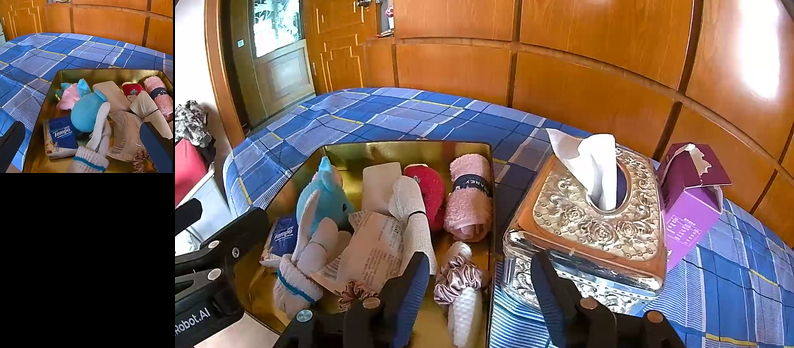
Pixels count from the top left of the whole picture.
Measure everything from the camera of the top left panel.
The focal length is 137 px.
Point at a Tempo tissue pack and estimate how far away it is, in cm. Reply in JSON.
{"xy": [62, 134], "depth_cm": 21.5}
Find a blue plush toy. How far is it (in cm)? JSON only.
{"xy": [87, 111], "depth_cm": 21.5}
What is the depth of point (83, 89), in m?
0.263
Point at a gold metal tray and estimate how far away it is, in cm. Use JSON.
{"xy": [43, 171], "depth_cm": 19.0}
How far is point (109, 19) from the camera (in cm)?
59.5
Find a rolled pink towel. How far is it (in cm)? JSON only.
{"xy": [161, 97], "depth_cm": 26.2}
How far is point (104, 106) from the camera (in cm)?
19.7
